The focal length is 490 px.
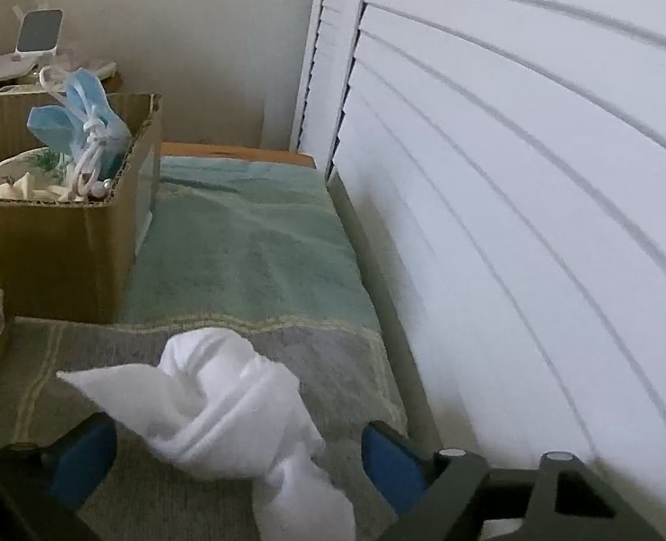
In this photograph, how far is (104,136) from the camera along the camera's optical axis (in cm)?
20.2

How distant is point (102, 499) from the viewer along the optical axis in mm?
133

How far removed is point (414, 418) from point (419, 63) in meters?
0.191

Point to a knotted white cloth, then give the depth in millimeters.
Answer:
[236, 406], 130 millimeters

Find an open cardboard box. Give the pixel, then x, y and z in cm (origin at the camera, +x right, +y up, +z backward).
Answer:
[59, 254], at (-10.9, 0.8, -17.4)

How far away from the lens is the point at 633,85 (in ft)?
0.365

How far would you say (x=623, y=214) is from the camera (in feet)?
0.387

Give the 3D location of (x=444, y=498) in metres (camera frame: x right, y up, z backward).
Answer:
(0.020, -0.037, -0.075)

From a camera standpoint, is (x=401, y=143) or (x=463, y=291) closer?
(x=463, y=291)

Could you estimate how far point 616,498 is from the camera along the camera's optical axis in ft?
0.245

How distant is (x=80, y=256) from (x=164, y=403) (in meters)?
0.085

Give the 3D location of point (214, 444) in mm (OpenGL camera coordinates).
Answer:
(-32, -48, -125)

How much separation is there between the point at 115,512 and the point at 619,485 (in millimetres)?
150

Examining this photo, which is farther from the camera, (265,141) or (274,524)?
(265,141)

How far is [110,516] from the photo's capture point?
129 millimetres

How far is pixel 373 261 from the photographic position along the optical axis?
1.048 feet

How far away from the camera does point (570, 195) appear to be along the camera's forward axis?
0.461ft

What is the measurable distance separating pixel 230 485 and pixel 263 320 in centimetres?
8.8

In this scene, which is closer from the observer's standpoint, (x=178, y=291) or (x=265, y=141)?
(x=178, y=291)
